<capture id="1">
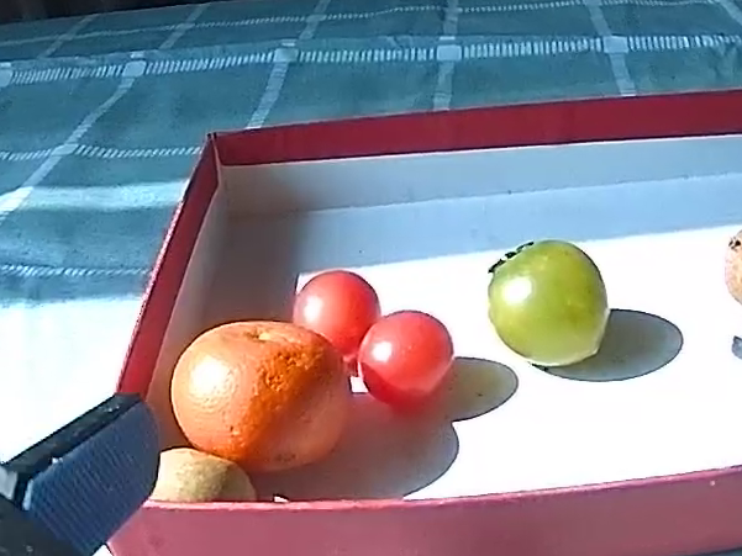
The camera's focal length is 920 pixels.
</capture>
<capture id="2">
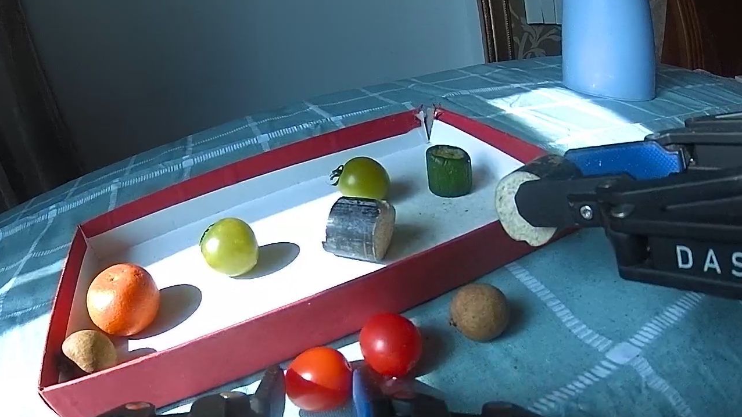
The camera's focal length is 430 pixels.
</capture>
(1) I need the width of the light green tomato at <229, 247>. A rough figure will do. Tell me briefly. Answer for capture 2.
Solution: Probably around 3 centimeters.
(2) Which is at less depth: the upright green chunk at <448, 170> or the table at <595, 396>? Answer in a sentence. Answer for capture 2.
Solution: The table is closest.
